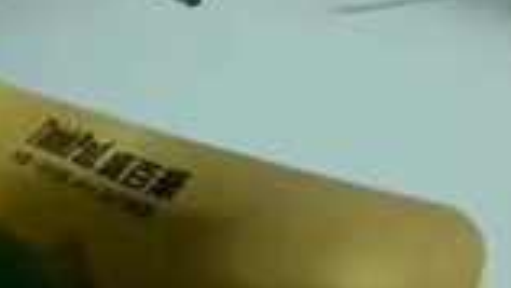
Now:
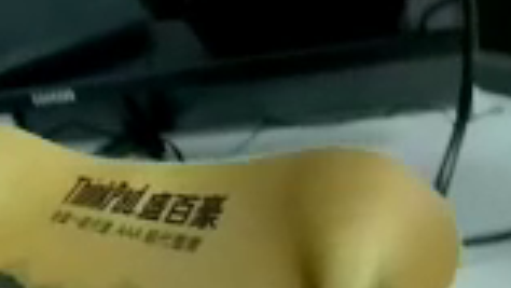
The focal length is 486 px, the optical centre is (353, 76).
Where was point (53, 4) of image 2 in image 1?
out of view
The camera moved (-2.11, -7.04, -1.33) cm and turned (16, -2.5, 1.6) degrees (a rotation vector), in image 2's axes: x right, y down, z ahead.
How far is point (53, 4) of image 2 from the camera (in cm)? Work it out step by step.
Same point in image 1: out of view, so can't triangulate
Depth: about 30.9 cm
